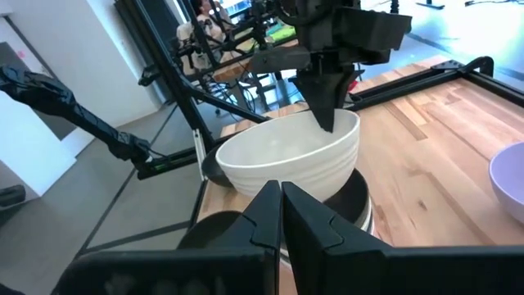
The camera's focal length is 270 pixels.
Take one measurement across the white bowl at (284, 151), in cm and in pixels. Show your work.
Real span: about 14.7 cm
Edges: (216, 154), (356, 154)
Span in pixels = 356 - 216 = 140 px
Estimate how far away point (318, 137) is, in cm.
33.4
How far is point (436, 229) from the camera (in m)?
0.398
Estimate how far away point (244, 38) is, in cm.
186.0
